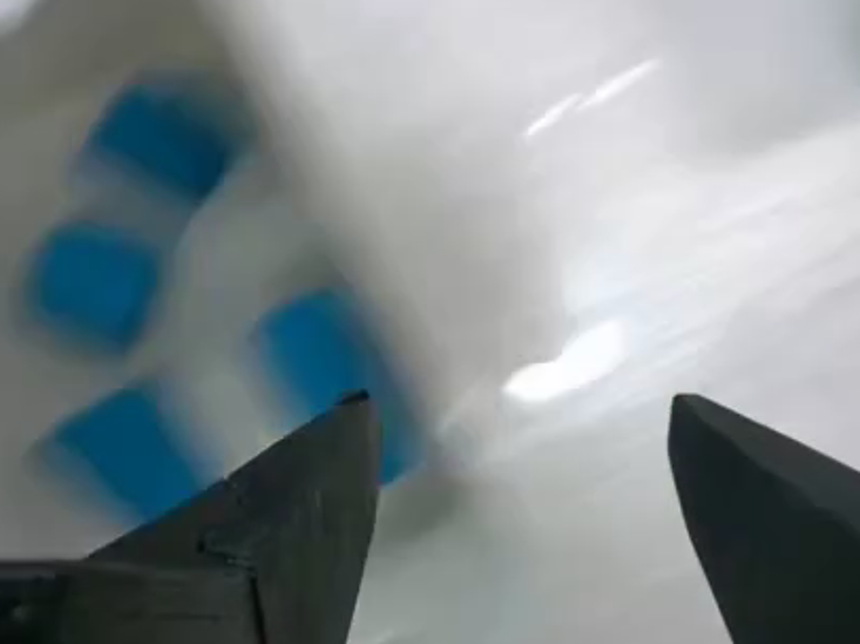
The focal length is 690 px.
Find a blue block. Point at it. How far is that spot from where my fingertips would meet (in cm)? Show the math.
Where the fingertips would meet: pixel (530, 421), depth ~ 11.0 cm
Blue block: pixel (91, 288), depth ~ 22.5 cm
Ahead = object depth - fingertip depth = 22.5 - 11.0 = 11.5 cm
Right of the fingertips ~ -13.4 cm
Down from the fingertips ~ -2.4 cm
Straight-line distance = sqrt(ahead**2 + right**2 + down**2) = sqrt(11.5**2 + (-13.4)**2 + (-2.4)**2) = 17.8 cm
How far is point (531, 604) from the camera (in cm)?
24.7
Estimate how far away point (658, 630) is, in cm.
25.1
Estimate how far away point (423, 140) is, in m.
0.229
